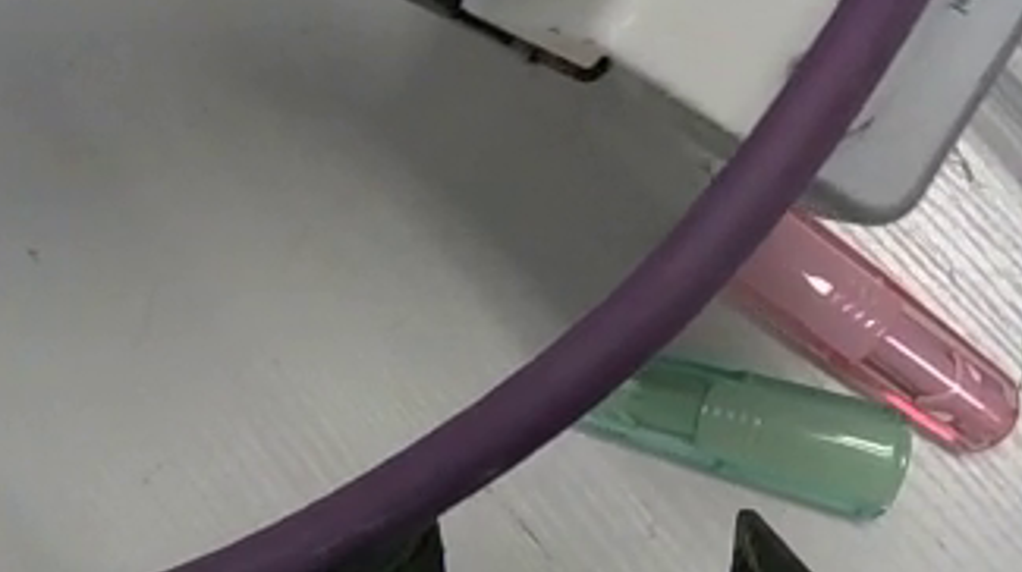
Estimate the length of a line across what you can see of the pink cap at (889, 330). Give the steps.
True size ≈ 2.5 cm
Endpoints: (852, 385), (913, 296)
Apparent size = √((913 − 852)² + (385 − 296)²) = 108 px
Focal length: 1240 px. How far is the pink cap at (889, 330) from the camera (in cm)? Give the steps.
Distance from the camera = focal length × true size ÷ apparent size = 1240 × 2.5 ÷ 108 = 28.7 cm
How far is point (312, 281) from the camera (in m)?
0.312
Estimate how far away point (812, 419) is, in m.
0.287
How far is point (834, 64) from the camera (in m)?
0.117
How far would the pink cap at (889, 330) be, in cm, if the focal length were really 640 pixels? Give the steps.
Distance from the camera = focal length × true size ÷ apparent size = 640 × 2.5 ÷ 108 = 14.8 cm
